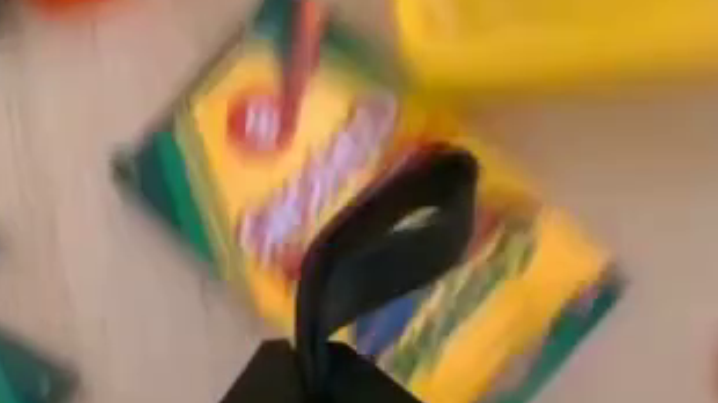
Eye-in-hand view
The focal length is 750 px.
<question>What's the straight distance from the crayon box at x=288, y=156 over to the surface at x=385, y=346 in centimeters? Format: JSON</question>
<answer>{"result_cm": 5.3}</answer>
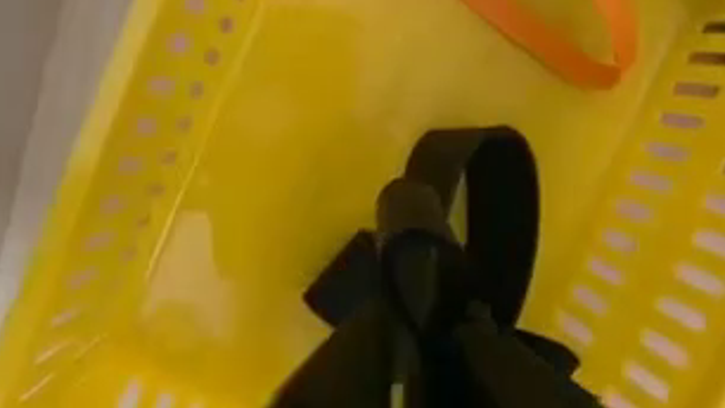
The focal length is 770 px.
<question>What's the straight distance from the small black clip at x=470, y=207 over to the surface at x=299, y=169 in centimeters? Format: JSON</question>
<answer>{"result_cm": 3.6}</answer>
